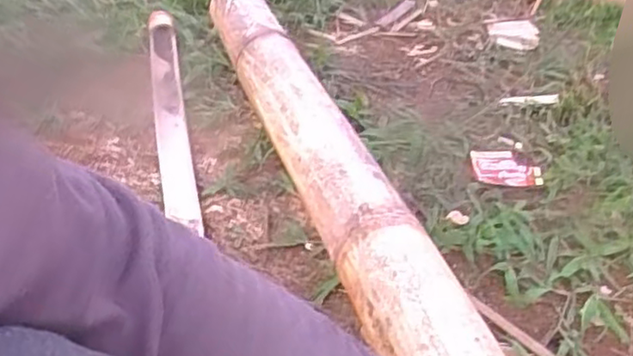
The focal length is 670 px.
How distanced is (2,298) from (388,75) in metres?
0.93

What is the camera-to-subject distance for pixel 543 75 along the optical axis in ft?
3.67

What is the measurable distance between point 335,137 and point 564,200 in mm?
348

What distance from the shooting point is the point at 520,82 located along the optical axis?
111.6 centimetres

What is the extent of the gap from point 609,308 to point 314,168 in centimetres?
36.0

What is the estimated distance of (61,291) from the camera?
23.8cm

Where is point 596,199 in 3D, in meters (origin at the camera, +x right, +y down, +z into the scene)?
(0.363, 0.028, 0.873)

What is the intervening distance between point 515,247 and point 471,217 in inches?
2.59

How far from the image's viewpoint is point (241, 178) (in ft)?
2.88

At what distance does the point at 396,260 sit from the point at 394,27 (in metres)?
0.80

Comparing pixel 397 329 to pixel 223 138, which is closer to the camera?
pixel 397 329

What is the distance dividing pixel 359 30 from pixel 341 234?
710 mm

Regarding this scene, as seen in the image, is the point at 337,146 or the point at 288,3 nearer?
the point at 337,146

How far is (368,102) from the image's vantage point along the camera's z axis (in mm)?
1029

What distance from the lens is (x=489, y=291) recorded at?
0.74 meters

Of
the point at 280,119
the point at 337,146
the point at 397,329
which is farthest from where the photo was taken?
the point at 280,119

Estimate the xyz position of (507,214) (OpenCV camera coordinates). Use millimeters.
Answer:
(236, 45, 832)

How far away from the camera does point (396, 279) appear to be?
544 millimetres

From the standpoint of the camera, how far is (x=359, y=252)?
580 millimetres

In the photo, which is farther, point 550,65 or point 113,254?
point 550,65

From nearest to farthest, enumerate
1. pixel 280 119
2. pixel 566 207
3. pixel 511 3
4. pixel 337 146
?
pixel 337 146, pixel 280 119, pixel 566 207, pixel 511 3

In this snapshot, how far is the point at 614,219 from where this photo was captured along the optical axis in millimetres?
842

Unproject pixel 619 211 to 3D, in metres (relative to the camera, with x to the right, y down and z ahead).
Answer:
(0.382, 0.043, 0.848)
